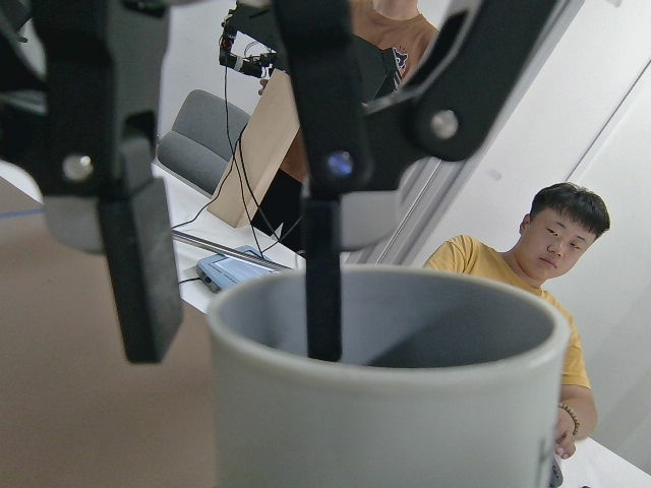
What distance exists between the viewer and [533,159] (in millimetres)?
2231

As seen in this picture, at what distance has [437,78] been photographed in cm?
8.4

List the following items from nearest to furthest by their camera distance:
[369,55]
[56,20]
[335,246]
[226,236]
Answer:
[56,20]
[335,246]
[369,55]
[226,236]

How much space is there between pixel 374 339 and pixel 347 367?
3.01 inches

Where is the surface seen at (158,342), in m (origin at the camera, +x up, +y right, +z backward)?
(-0.022, -0.037, -0.104)

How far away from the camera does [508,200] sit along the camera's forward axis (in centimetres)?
229.1

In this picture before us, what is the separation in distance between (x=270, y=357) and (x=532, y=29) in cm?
7.7

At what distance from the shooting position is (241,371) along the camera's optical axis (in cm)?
9.8

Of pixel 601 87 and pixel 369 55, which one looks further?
pixel 601 87

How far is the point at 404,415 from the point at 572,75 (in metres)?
2.448

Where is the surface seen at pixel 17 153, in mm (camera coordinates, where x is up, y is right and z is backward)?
(17, -57, -87)

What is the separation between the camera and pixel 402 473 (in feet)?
0.294

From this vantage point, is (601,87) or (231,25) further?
(601,87)

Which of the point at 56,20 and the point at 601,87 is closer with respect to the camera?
the point at 56,20

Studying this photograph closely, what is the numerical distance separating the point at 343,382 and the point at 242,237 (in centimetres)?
112.0

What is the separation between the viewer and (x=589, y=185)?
2200 mm

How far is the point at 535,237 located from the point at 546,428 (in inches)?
51.39

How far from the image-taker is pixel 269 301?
5.73 inches

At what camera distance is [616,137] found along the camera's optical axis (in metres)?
2.137

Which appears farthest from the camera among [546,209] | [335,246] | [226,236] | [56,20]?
[546,209]

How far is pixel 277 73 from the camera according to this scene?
1129 millimetres

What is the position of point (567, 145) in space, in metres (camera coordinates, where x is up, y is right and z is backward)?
(0.450, 1.119, -2.189)

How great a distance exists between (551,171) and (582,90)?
0.376 meters
